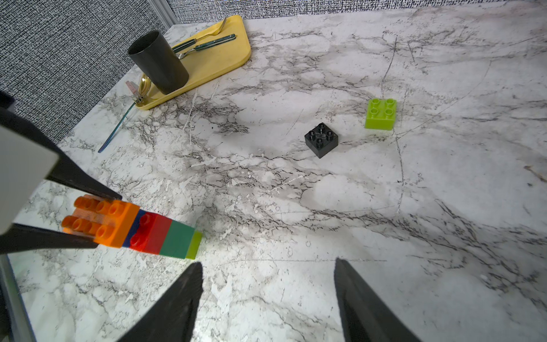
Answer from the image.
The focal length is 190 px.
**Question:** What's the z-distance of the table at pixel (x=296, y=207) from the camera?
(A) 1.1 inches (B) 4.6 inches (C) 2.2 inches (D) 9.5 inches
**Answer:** D

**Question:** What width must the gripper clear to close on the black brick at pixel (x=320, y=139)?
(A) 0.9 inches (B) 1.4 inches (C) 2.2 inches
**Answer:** B

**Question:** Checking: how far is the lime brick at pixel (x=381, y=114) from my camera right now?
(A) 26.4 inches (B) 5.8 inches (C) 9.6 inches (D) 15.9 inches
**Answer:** C

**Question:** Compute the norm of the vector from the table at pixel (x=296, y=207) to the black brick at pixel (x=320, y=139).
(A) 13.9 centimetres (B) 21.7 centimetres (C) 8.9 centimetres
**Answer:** C

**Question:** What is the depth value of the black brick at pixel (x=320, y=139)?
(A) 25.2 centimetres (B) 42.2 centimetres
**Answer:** A

